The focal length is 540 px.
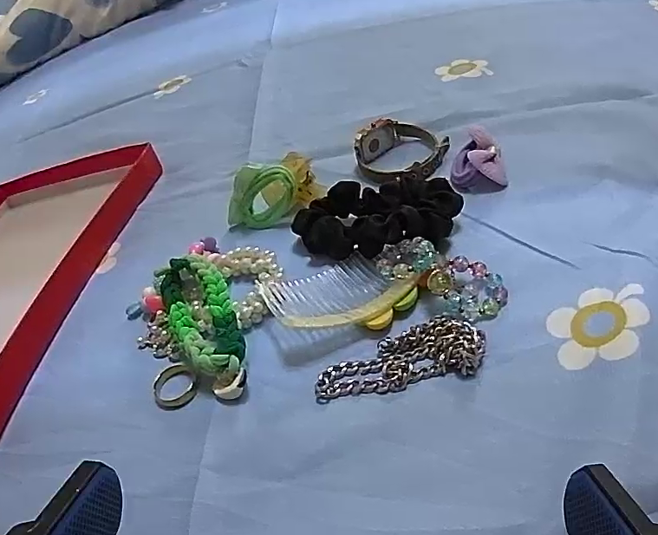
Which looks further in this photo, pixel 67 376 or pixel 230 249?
pixel 230 249

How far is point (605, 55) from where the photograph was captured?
16.19 inches

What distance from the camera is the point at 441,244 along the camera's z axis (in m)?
0.282

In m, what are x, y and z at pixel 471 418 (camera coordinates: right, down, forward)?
(0.057, 0.059, 0.201)

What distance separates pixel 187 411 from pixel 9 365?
4.81 inches

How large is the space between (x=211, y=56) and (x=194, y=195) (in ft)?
1.017

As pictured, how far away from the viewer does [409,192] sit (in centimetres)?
29.7

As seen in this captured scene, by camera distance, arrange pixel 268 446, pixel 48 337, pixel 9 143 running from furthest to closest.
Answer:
pixel 9 143
pixel 48 337
pixel 268 446

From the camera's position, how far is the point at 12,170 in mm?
555

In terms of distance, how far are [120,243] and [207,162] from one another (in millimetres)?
100

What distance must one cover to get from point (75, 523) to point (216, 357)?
154 mm

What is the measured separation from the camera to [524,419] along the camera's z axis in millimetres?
191

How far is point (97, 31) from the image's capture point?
905 mm

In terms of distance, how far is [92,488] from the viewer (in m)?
0.094

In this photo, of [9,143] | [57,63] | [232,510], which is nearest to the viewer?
[232,510]

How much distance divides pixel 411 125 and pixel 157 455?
0.274 metres

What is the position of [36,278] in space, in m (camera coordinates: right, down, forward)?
(-0.226, 0.005, 0.370)

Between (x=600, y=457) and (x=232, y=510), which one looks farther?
(x=232, y=510)

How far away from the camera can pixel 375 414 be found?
0.215 metres

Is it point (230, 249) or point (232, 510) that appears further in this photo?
point (230, 249)

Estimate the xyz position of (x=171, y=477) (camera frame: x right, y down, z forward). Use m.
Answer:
(-0.069, 0.090, 0.211)

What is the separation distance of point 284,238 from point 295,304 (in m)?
0.063

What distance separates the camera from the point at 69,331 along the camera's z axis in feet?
1.012
